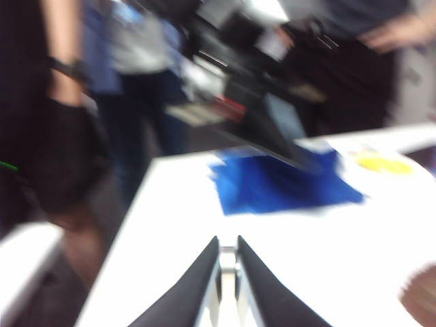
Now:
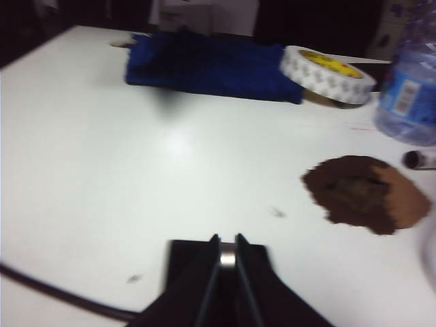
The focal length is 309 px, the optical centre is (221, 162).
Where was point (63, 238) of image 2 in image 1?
out of view
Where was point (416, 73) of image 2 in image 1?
out of view
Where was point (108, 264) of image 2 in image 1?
out of view
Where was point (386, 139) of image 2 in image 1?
out of view
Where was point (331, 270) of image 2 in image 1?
out of view
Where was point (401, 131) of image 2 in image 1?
out of view
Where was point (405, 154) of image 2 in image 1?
out of view
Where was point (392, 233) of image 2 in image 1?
out of view
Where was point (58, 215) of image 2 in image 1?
out of view
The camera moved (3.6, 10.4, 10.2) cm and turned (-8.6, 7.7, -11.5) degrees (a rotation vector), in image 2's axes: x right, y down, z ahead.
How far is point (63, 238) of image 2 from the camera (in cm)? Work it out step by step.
In image 1: out of view, so can't triangulate
Depth ~ 16.6 cm
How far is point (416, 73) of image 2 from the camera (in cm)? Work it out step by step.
In image 1: out of view, so can't triangulate
Depth ~ 28.0 cm
